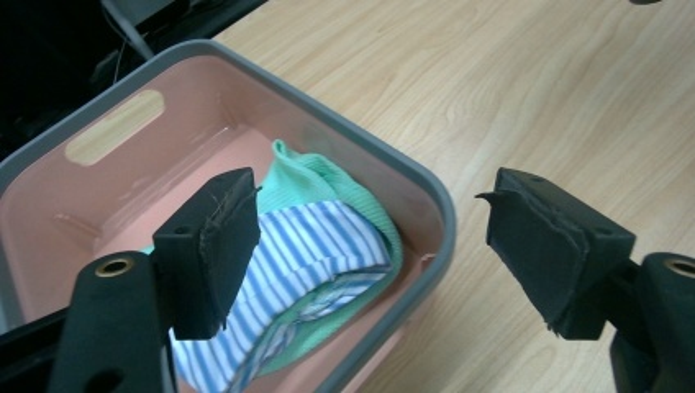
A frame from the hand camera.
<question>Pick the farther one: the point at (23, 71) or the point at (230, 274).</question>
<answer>The point at (23, 71)</answer>
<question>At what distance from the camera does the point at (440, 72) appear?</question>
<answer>32.9 centimetres</answer>
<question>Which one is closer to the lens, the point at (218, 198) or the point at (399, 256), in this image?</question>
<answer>The point at (218, 198)</answer>
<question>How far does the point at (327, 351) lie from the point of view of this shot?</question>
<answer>21.5 centimetres</answer>
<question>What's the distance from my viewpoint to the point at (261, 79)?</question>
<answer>24.4 centimetres</answer>
